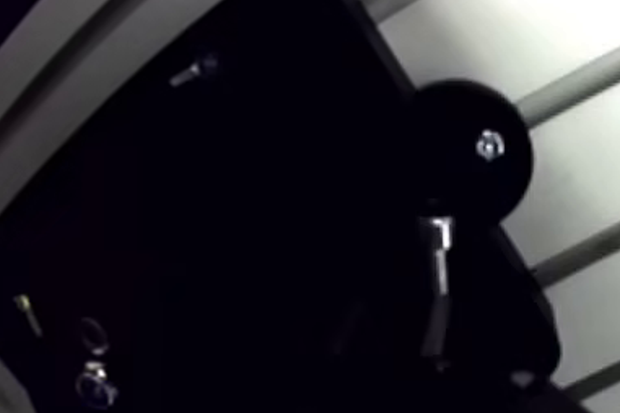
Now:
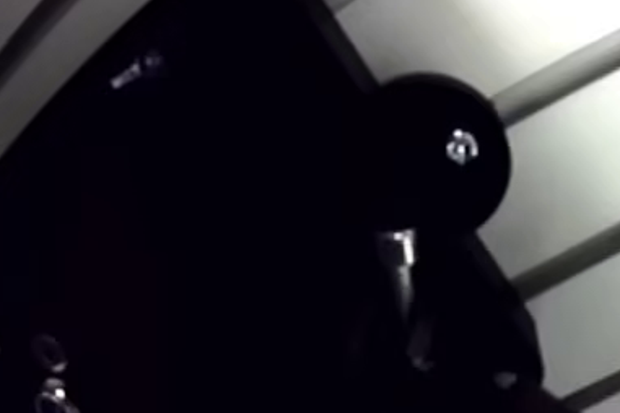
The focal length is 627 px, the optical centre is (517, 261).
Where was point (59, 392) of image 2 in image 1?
[101, 373]
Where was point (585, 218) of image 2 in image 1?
[595, 215]
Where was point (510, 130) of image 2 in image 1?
[532, 132]
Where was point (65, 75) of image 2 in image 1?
[123, 74]
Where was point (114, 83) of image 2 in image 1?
[173, 82]
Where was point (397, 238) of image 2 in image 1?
[437, 223]
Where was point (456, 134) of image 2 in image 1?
[485, 133]
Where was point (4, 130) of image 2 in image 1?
[59, 124]
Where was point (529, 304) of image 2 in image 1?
[547, 292]
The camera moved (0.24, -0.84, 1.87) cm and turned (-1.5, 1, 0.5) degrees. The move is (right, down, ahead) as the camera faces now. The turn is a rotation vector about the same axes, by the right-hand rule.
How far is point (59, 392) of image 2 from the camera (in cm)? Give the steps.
Same point in image 1: (101, 373)
Lens distortion: too large to triangulate
Depth by eye ≈ 18.0 cm
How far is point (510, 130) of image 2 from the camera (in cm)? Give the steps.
Same point in image 1: (532, 132)
Lens distortion: small
Without the rotation = (532, 132) rotated by (1.5, -1, -0.5) degrees = (520, 115)
Shift in y = 115 - 130 = -15 px
Pixels from centre = 115 - 261 = -146 px
Depth = (focal length × move down - pixels from centre × move ahead) / shift = (627 × (-0.84) - (-146) × 1.87) / (-15) = (-526.68 - (-273.02)) / (-15) = -253.66 / (-15) = 16.9 cm
